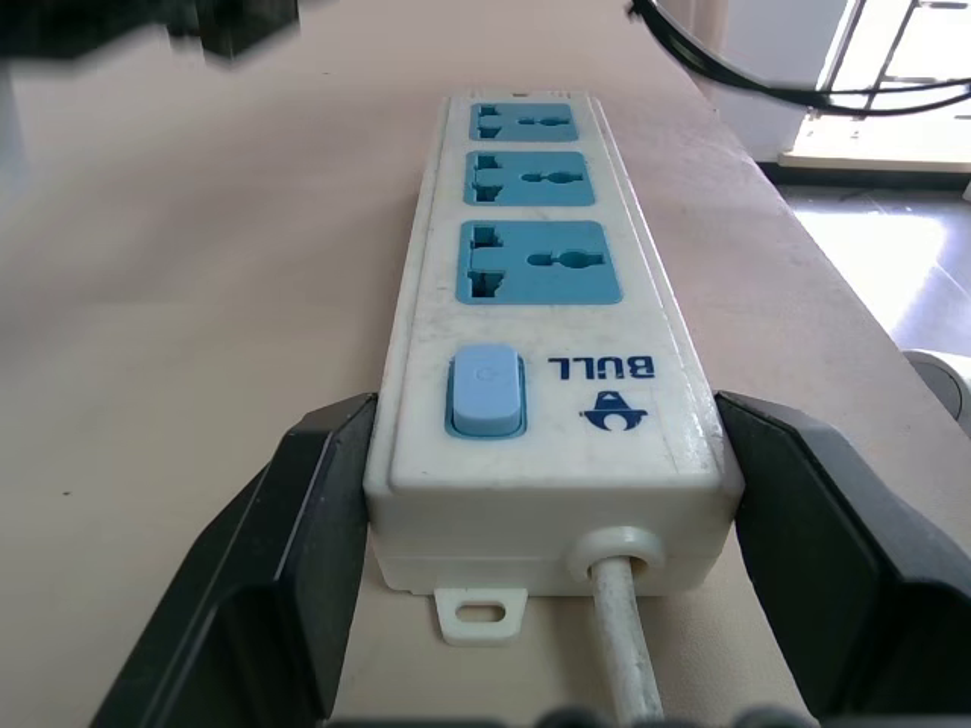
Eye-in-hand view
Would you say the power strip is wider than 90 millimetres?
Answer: no
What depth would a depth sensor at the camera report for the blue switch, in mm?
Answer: about 96 millimetres
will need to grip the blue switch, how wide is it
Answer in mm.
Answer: about 12 millimetres
